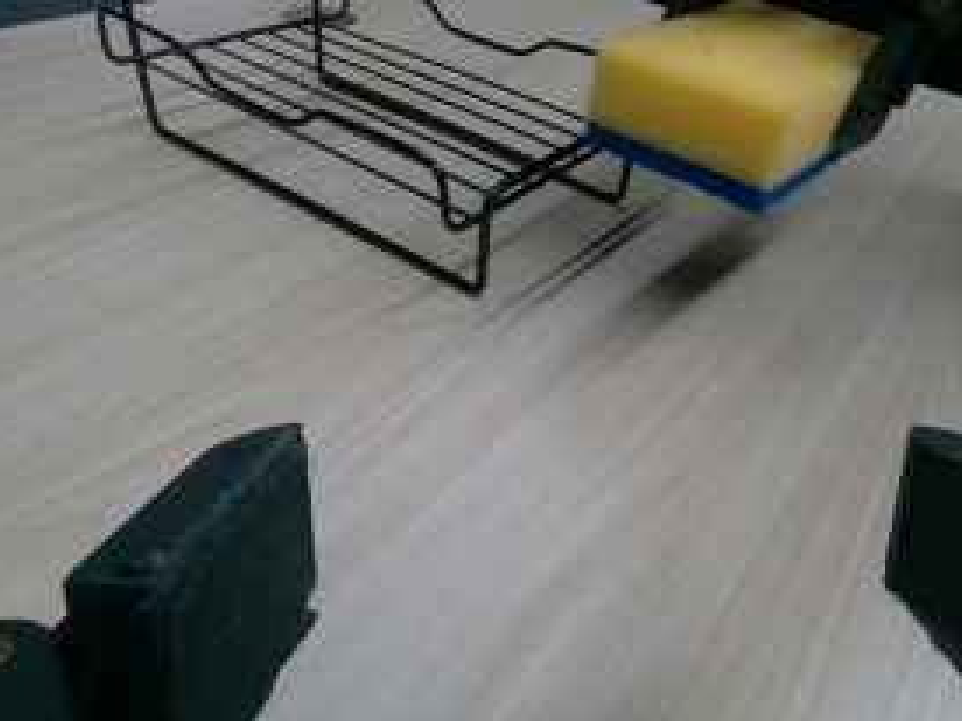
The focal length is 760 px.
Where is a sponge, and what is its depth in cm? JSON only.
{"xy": [722, 85], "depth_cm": 22.5}
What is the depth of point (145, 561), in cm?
6.5
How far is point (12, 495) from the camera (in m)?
0.204
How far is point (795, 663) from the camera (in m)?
0.196
